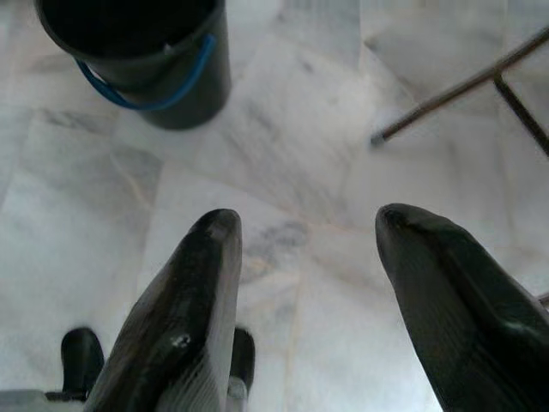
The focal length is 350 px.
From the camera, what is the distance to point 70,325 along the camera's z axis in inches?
26.65

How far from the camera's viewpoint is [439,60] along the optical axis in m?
0.832

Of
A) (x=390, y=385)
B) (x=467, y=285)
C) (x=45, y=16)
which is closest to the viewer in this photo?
(x=467, y=285)

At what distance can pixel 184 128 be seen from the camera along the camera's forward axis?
743 mm

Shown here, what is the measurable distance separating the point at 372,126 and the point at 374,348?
45.7 centimetres

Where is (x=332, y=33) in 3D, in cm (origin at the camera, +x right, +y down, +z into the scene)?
(13.9, -39.7, 82.0)

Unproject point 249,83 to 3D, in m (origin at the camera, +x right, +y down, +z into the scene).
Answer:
(-0.054, -0.267, 0.786)

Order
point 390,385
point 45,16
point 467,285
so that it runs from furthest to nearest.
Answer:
point 390,385 → point 45,16 → point 467,285

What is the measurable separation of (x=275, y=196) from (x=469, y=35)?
2.061ft

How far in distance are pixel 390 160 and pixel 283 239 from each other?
0.289 meters

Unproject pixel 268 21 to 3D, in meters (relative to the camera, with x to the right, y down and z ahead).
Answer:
(-0.010, -0.428, 0.822)

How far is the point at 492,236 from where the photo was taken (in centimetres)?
73.2

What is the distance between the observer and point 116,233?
2.347 ft

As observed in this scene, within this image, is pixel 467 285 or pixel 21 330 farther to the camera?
pixel 21 330

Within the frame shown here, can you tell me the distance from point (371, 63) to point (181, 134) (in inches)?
18.26

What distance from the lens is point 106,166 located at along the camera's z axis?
747mm

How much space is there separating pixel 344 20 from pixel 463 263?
35.33 inches

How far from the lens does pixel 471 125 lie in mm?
797

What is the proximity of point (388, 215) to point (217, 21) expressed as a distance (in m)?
0.508

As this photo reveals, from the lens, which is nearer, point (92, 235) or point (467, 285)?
point (467, 285)

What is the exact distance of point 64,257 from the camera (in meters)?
0.706

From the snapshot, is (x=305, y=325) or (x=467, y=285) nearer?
(x=467, y=285)

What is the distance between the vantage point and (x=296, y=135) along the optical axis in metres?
0.759
